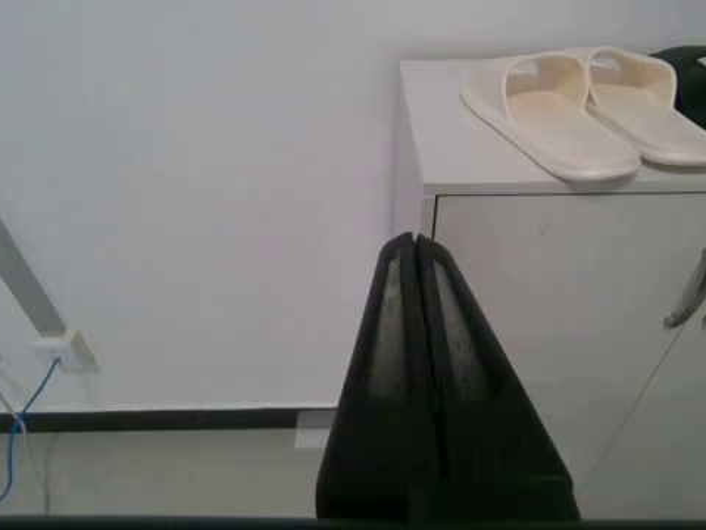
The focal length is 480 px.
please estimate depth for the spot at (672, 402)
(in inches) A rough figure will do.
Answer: I'd estimate 20 inches.
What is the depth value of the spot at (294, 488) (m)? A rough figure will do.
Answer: I'd estimate 0.89 metres.
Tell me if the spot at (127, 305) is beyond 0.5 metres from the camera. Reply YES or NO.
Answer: YES
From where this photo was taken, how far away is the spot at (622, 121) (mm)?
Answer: It's about 358 millimetres away.
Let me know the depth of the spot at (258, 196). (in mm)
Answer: About 641 millimetres.
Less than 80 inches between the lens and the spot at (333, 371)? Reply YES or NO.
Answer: YES
